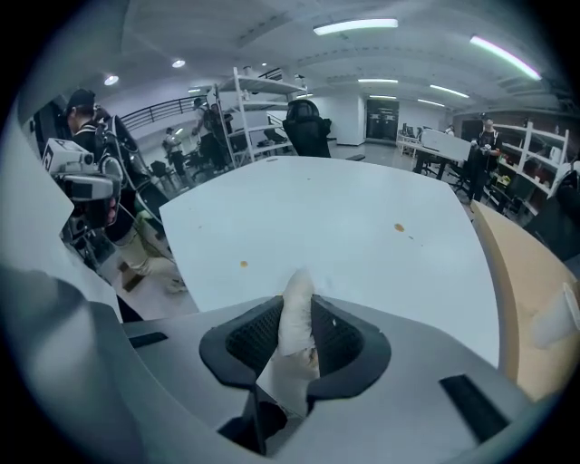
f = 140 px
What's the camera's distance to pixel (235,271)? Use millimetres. About 153 mm.
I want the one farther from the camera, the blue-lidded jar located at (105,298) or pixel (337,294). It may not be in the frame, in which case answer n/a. n/a
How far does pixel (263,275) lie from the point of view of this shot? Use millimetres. It's roughly 146 mm from the lens.
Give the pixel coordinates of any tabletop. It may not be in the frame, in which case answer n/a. (344,227)
